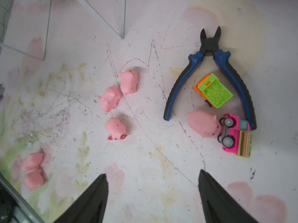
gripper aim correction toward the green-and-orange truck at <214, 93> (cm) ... right by 8.1 / up by 3.1
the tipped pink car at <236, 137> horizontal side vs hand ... right
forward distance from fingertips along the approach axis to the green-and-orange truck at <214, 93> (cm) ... 9.5
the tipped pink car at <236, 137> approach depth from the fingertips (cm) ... 6.1
